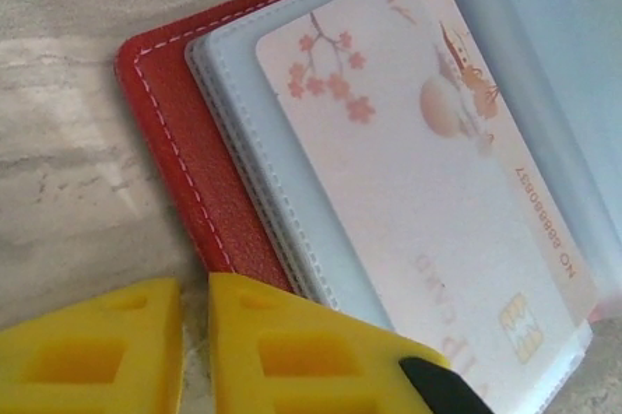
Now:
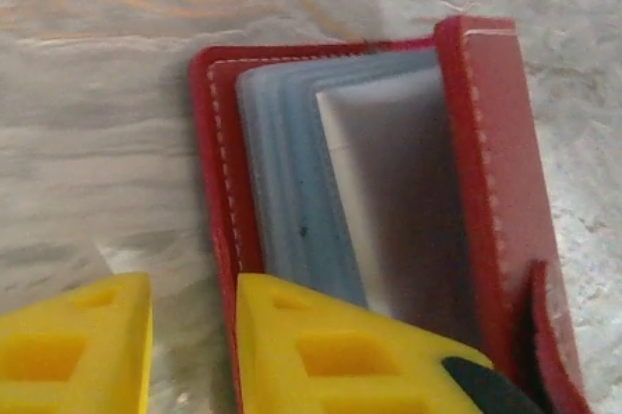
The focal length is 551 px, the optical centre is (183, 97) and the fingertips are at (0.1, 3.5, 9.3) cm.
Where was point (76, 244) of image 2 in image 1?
[120, 145]
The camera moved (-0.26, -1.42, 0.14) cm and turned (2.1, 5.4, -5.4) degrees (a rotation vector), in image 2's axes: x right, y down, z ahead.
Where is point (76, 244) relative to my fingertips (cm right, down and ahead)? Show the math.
Same point in image 1: (120, 145)
Lens distortion: small
Without the rotation = (120, 145) rotated by (-2.1, -5.4, 5.4) degrees = (61, 158)
Disparity in y = 158 - 244 = -86 px
Pixels from centre = 158 - 97 = 61 px
Depth = (focal length * move down - pixels from centre * move ahead) / disparity = (551 * (-1.42) - 61 * 0.14) / (-86) = (-782.42 - 8.54) / (-86) = -790.96 / (-86) = 9.2 cm
Right of the camera = (x - centre x) * depth / focal length = (76 - 183) * 9.2 / 551 = -1.8 cm
Down from the camera = (y - centre y) * depth / focal length = (244 - 97) * 9.2 / 551 = 2.5 cm
From the fingertips = (right, down, depth) - fingertips = (-1.8, 2.5, 9.2) - (0.1, 3.5, 9.3) = (-1.9, -1.0, -0.1) cm
If I closed now, would that point be between the fingertips? yes
